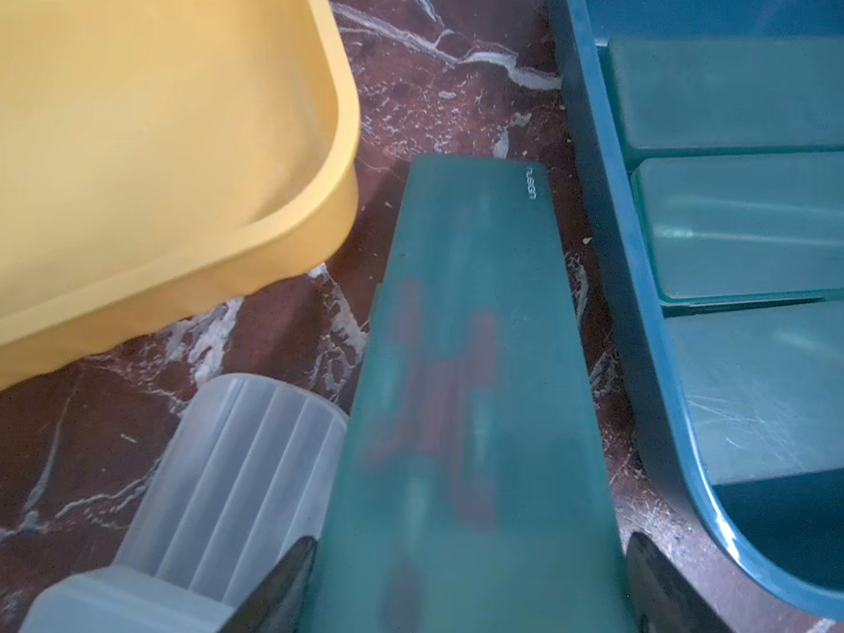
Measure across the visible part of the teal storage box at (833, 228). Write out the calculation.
Real size ≈ 7.2 cm
Opposite edges: (829, 153), (838, 295)
Size in the image = sqrt((838 - 829)^2 + (295 - 153)^2) = 142 px
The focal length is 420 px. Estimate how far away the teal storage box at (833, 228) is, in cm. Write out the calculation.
Depth = focal length * real size / size in the image = 420 * 7.2 / 142 = 21.3 cm
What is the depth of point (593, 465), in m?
0.106
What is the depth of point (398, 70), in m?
0.253
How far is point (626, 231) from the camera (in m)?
0.154
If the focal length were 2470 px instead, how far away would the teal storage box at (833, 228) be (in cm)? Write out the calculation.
Depth = focal length * real size / size in the image = 2470 * 7.2 / 142 = 125.2 cm
